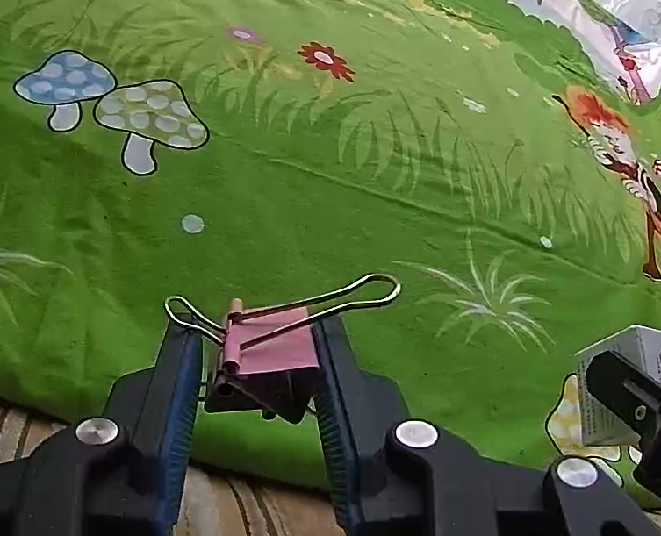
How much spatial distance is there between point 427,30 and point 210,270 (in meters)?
0.328

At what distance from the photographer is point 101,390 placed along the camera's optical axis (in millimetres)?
172

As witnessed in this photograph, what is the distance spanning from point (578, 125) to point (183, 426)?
0.491m

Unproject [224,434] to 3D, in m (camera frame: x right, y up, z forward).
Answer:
(-0.036, -0.061, 0.186)

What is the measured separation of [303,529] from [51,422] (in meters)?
0.092

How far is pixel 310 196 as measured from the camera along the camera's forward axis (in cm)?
27.1

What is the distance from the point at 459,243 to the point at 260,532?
197 mm

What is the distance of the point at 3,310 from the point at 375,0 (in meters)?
0.395

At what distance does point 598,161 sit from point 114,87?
1.351ft

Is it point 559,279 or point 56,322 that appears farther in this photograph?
point 559,279

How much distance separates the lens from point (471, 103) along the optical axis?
0.396 m

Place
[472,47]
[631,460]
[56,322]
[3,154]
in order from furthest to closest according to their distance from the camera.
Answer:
[472,47]
[631,460]
[3,154]
[56,322]

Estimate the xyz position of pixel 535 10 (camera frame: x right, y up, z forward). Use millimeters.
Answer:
(260, 299, 573)

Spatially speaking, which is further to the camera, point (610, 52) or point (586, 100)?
point (610, 52)

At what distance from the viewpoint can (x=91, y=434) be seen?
77mm

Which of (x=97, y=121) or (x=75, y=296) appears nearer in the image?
(x=75, y=296)

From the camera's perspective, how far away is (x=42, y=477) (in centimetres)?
6.7

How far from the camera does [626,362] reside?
0.598ft

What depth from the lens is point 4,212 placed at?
0.628 ft

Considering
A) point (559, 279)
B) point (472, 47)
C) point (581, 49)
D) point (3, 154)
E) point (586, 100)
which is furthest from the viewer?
point (581, 49)

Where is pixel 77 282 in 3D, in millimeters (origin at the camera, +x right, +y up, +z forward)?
(-96, -8, 192)

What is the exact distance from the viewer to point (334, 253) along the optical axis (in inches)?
10.20

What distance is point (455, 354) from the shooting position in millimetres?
259
